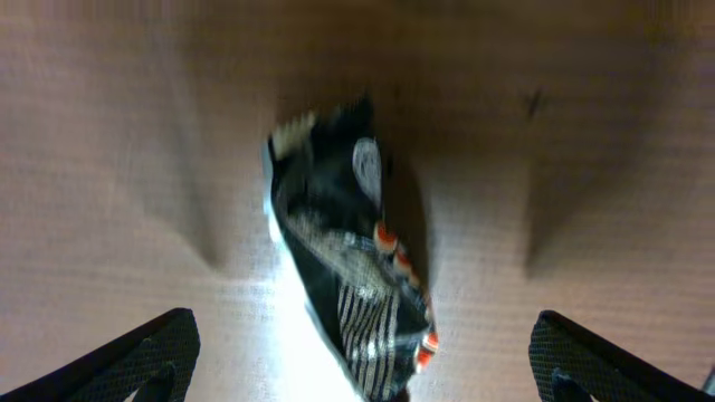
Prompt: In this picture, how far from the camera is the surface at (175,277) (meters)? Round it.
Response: 0.11 meters

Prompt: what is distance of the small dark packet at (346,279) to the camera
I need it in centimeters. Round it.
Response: 8 centimeters

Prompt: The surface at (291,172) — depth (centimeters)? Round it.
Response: 7 centimeters

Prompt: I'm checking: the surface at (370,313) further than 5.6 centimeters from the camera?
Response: yep

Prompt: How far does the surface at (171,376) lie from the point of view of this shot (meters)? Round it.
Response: 0.08 meters

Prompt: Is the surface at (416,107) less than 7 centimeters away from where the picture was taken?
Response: nope

